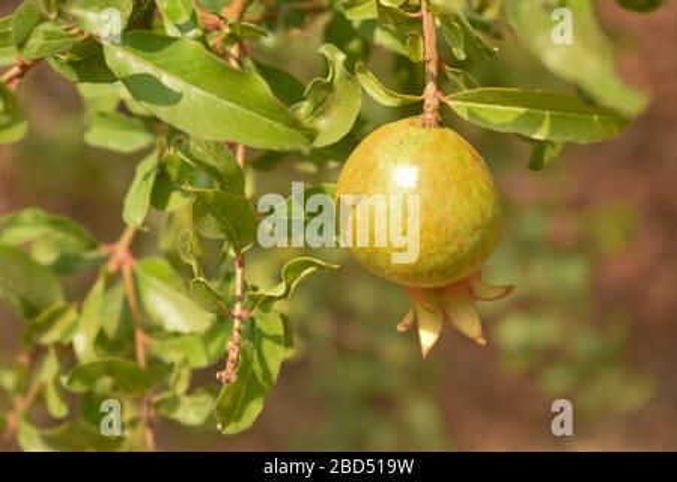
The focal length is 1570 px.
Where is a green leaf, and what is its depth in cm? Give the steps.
Position in the image: (202, 92)
Edge pixels: (106, 45), (307, 143)
Apparent size = sqrt((307 - 106)**2 + (143 - 45)**2) = 224 px
Physical size ~ 6.8 cm
Depth = focal length * physical size / apparent size = 1570 * 6.8 / 224 = 47.7 cm
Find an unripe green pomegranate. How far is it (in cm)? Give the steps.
Position in the image: (437, 223)
Edge pixels: (394, 124), (482, 344)
Apparent size = sqrt((482 - 394)**2 + (344 - 124)**2) = 237 px
Physical size ~ 7.2 cm
Depth = focal length * physical size / apparent size = 1570 * 7.2 / 237 = 47.7 cm
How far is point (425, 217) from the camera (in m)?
0.472
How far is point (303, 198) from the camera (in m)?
0.526
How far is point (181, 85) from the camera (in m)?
0.477
